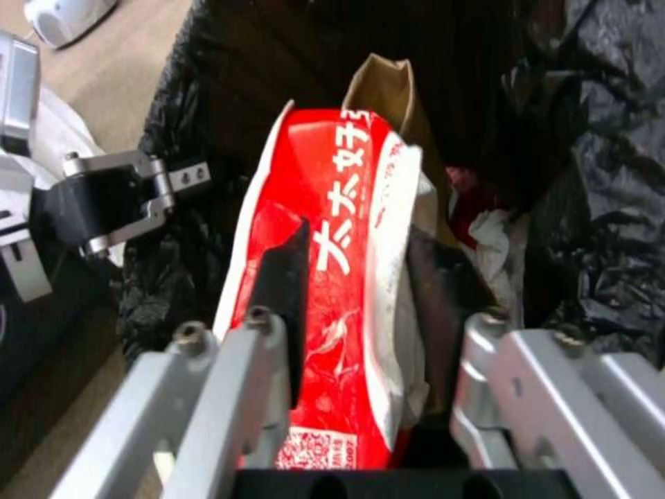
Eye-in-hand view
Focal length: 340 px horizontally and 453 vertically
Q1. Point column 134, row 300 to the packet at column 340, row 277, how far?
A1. 145 millimeters

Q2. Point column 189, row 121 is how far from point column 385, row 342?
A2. 173 millimeters

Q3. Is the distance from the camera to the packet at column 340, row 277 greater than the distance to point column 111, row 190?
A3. No

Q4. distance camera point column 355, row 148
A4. 151 millimeters

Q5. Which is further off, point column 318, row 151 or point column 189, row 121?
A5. Point column 189, row 121

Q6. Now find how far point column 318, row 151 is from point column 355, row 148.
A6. 17 millimeters

